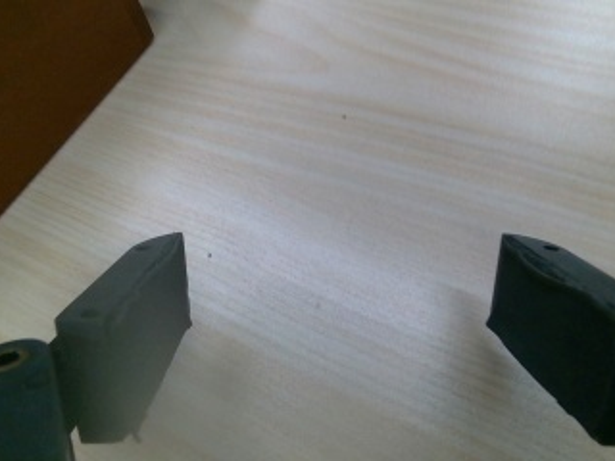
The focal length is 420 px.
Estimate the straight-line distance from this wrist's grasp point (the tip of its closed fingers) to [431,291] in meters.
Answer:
0.030

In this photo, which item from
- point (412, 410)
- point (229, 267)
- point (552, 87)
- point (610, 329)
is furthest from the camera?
point (552, 87)

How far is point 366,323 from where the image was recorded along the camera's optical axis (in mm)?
116

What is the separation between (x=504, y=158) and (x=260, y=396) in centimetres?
10.6

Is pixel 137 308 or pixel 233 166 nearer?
pixel 137 308

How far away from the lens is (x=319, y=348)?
0.375ft

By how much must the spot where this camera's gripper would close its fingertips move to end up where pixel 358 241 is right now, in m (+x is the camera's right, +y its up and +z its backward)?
(0.008, 0.003, -0.016)

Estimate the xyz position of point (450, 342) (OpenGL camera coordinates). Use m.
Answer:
(0.038, -0.030, -0.112)

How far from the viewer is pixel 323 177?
140 millimetres

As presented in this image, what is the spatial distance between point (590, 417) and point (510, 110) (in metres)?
0.109

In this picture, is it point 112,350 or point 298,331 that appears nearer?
point 112,350

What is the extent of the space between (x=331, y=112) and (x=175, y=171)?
6.0 centimetres

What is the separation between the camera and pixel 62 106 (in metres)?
0.150

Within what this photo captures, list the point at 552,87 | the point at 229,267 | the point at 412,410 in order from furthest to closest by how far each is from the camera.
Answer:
the point at 552,87, the point at 229,267, the point at 412,410

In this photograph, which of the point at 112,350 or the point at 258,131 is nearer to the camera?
the point at 112,350

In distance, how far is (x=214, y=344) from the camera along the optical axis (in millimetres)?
119

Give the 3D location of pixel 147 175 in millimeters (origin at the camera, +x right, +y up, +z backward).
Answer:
(-57, 19, -146)

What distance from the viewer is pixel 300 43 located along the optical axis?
16.9cm

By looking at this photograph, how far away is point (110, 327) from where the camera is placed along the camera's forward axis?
0.208ft

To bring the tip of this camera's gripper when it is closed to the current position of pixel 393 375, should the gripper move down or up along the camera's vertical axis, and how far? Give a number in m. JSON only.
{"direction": "down", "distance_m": 0.032}

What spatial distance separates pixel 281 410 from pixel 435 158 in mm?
91

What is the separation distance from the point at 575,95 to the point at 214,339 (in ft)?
0.481

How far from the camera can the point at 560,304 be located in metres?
0.072

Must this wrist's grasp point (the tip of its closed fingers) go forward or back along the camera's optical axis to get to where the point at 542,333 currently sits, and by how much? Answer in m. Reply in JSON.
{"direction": "back", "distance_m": 0.036}

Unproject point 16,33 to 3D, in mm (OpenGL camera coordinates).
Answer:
(-89, 60, -126)

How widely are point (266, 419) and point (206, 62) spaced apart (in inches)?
5.33

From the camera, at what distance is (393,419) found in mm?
104
